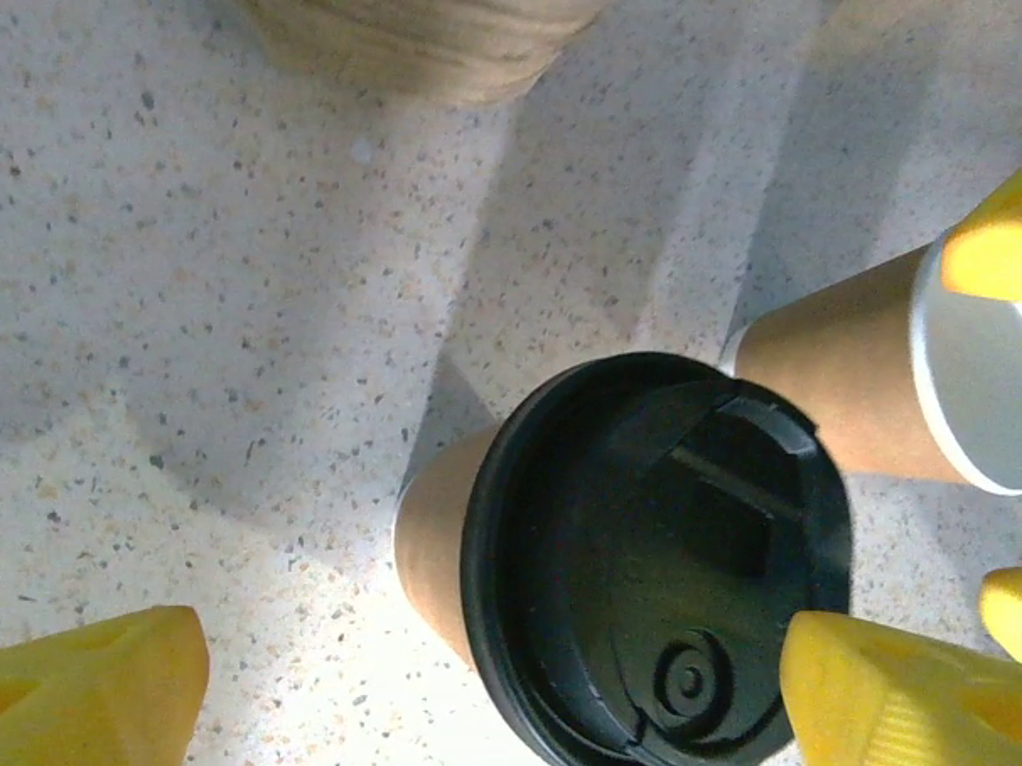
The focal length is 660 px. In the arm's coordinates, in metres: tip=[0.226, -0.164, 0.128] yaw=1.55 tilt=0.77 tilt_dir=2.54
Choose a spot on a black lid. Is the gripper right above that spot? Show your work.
Black lid: pixel (660, 515)
Going straight down, the gripper lands at: (312, 568)
Offset right in the image ≈ 0.038 m
Offset up in the image ≈ 0.018 m
Image right, in the arm's axes = (cos(yaw), sin(yaw)) = (cos(1.55), sin(1.55)) = (0.021, 1.000)
Image up, in the arm's axes = (-sin(yaw), cos(yaw)) = (-1.000, 0.021)
Move = offset right × image right + offset up × image up = 0.038 × (0.021, 1.000) + 0.018 × (-1.000, 0.021) = (-0.017, 0.038) m
Goal = tip + move = (0.226, -0.164) + (-0.017, 0.038) = (0.209, -0.126) m
Length of the move = √((-0.017)² + 0.038²) = 0.042 m
Lined up (within 0.02 m)? 0.042 ≥ 0.02, so no
